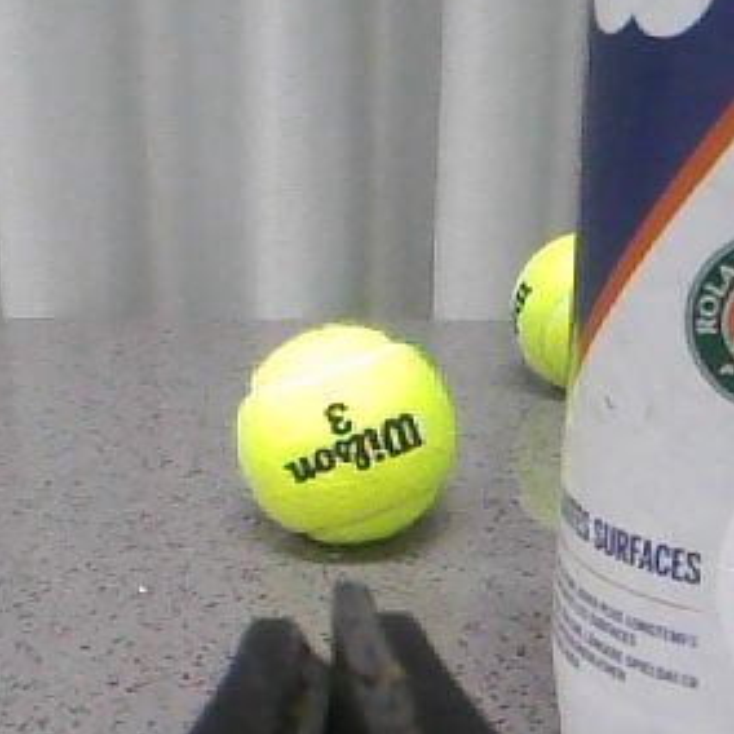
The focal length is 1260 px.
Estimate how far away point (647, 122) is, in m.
0.21
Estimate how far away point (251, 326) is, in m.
0.66
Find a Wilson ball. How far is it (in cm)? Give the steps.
Position in the image: (544, 288)
Edges: (540, 375), (545, 243)
Apparent span = √((545 − 540)² + (375 − 243)²) = 132 px
Physical span ≈ 5.6 cm
Depth = focal length × physical span / apparent span = 1260 × 5.6 / 132 = 53.5 cm
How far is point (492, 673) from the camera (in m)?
0.32
